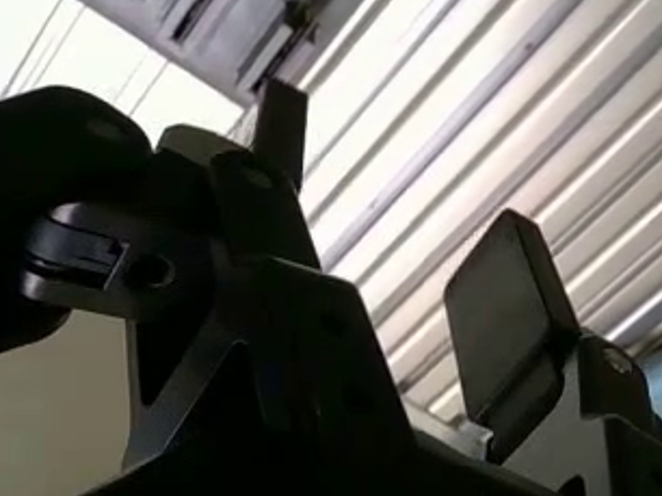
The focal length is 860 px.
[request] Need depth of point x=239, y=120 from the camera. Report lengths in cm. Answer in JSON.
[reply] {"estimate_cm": 37.2}
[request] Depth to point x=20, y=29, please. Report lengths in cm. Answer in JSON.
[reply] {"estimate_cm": 34.9}
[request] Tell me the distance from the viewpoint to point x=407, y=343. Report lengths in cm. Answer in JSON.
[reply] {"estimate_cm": 43.9}
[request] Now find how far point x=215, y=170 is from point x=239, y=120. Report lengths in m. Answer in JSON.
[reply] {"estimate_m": 0.264}
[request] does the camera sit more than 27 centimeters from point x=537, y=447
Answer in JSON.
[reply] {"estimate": false}
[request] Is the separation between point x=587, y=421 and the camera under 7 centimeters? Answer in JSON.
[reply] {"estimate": false}
